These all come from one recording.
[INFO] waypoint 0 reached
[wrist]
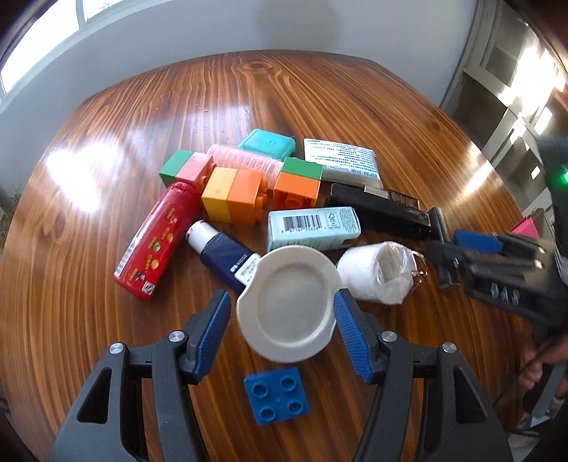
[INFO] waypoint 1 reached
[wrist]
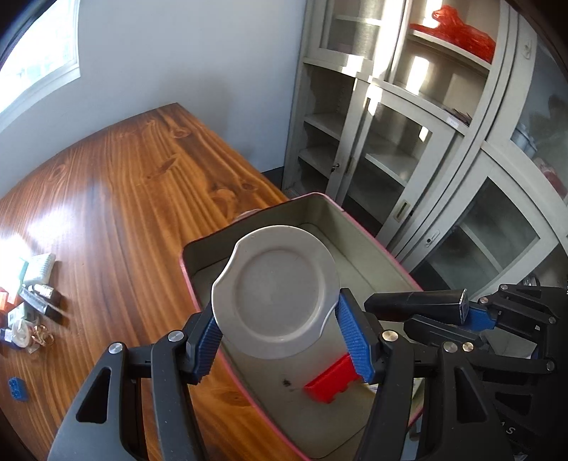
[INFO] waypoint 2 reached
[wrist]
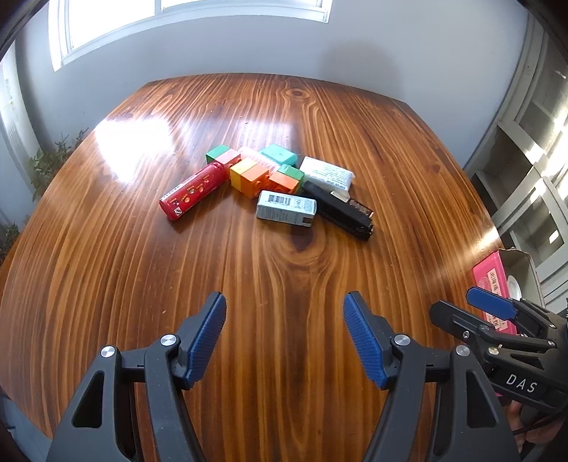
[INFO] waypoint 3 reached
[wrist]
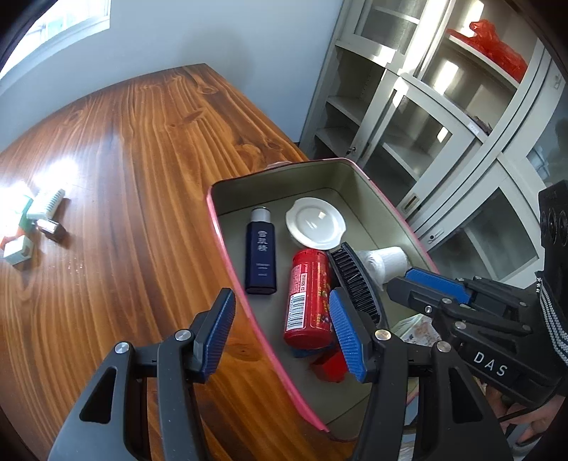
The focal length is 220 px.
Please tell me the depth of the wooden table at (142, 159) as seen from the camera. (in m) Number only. 0.255
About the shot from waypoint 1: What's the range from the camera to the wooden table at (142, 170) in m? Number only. 0.346
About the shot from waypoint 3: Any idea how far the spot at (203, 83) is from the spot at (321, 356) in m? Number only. 0.608
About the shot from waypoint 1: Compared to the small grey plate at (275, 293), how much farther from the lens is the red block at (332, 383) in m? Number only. 0.044
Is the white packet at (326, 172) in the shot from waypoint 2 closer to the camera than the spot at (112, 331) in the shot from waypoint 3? No
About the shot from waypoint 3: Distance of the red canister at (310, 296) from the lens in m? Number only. 0.170
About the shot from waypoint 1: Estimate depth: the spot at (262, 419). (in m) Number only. 0.144
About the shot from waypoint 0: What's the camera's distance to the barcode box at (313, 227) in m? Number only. 0.145
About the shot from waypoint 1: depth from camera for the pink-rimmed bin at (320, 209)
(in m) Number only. 0.276
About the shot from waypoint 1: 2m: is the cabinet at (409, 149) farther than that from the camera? No
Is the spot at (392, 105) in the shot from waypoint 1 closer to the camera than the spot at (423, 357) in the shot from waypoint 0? No
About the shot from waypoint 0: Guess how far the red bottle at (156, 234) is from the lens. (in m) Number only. 0.134
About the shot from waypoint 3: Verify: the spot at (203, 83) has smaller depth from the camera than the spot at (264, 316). No
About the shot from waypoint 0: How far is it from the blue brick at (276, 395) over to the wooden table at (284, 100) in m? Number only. 0.341
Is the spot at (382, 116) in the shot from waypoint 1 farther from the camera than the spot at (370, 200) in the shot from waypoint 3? Yes
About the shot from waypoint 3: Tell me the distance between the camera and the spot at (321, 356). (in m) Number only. 0.172
